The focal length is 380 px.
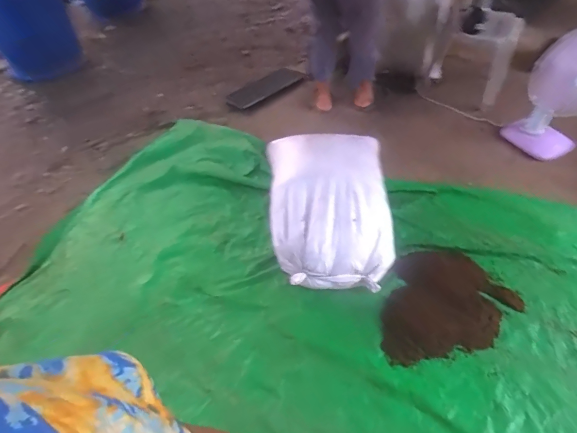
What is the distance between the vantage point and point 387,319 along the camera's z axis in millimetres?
1473

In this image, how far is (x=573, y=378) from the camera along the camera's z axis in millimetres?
1314

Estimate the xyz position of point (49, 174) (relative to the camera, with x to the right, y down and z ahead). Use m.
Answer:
(-1.326, -0.230, 2.126)

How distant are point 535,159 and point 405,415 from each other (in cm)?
168.9

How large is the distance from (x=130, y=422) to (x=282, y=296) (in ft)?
4.454

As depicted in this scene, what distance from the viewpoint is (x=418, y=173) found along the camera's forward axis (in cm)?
231.4

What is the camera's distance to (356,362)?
4.603 ft

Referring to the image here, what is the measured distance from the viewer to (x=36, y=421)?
0.186 m

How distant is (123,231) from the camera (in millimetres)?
1826

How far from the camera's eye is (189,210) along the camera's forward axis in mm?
1904

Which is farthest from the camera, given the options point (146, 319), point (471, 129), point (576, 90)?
point (471, 129)

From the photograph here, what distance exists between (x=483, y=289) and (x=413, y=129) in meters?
1.192

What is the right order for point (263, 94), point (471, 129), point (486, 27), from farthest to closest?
point (263, 94) → point (471, 129) → point (486, 27)

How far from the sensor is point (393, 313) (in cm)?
148.2

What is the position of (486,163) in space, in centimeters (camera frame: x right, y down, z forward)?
(117.6, -31.6, 223.3)

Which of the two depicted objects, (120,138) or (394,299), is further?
(120,138)

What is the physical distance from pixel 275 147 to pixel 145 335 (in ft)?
3.434

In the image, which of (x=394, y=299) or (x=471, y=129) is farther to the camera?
(x=471, y=129)

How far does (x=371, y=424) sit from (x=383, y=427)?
0.039m

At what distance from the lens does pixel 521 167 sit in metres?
2.226

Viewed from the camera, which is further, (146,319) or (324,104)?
(324,104)

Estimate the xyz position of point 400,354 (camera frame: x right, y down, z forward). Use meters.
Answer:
(0.413, 0.510, 1.398)

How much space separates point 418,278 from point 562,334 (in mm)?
554
